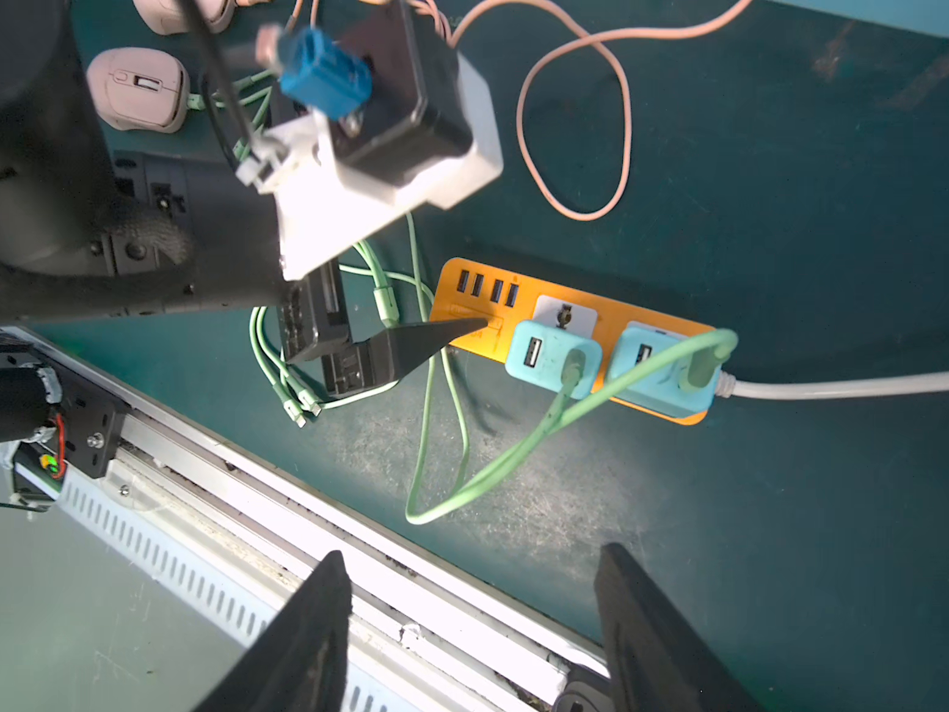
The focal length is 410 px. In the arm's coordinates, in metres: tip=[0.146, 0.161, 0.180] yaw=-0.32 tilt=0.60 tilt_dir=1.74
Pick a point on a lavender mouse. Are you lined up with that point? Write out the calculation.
Lavender mouse: at (138, 88)
Where the gripper would land if lowered vertically: (550, 447)
Offset right in the picture: about -0.332 m
Offset up in the picture: about 0.260 m
Picture right, in the arm's axes = (cos(yaw), sin(yaw)) = (cos(-0.32), sin(-0.32)) = (0.949, -0.315)
Picture up, in the arm's axes = (-sin(yaw), cos(yaw)) = (0.315, 0.949)
Move = offset right * picture right + offset up * picture up = -0.332 * (0.949, -0.315) + 0.260 * (0.315, 0.949) = (-0.233, 0.351) m
Goal = tip + move = (0.146, 0.161) + (-0.233, 0.351) = (-0.087, 0.512) m
Length of the move = sqrt((-0.233)^2 + 0.351^2) = 0.421 m
Lined up (within 0.02 m)? 0.421 >= 0.02, so no
